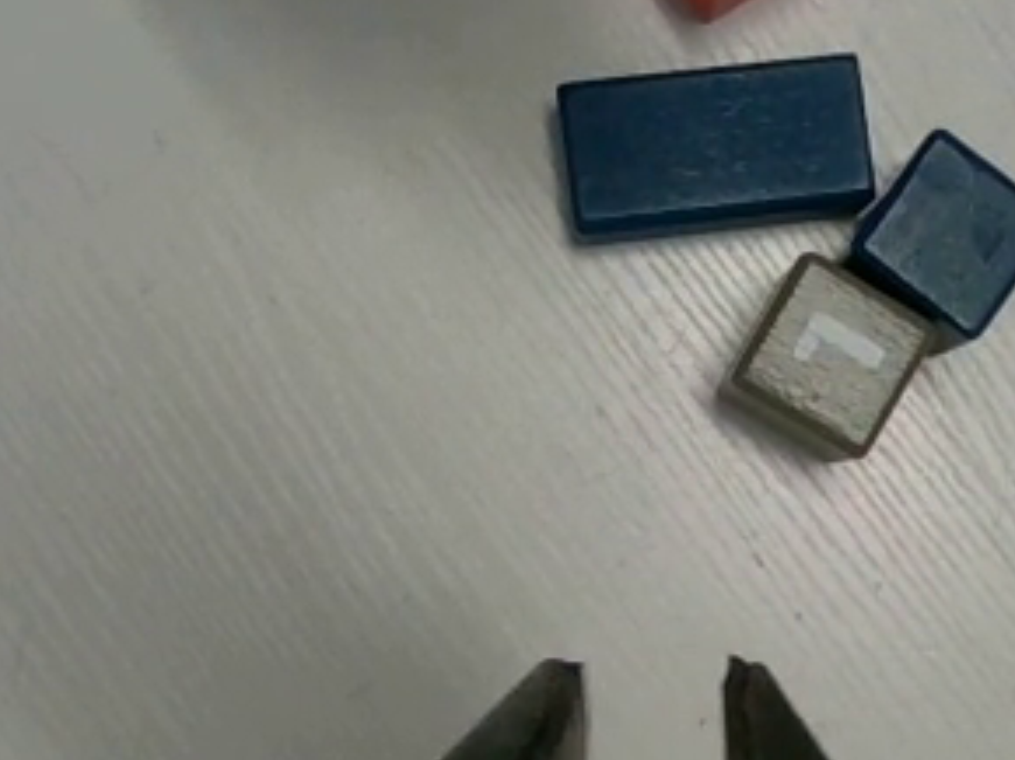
The distance between the lens and the blue brick at pixel (722, 145) is 26.7cm.
The distance between the lens and the grey cube at pixel (831, 355) is 25.5cm.
A ruler laid along the blue brick at pixel (722, 145) would read about 5.8cm.
The width of the grey cube at pixel (831, 355) is 2.9cm.
